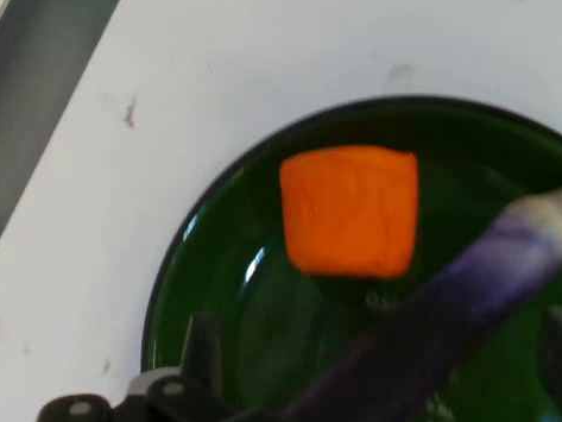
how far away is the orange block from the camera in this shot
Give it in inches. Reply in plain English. The camera sees the orange block at a depth of 11.3 in.
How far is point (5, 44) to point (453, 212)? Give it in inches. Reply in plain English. The segment joining point (5, 44) and point (453, 212) has a length of 18.7 in.
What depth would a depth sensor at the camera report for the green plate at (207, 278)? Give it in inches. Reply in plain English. Measured from the camera, the green plate at (207, 278) is 13.5 in away.
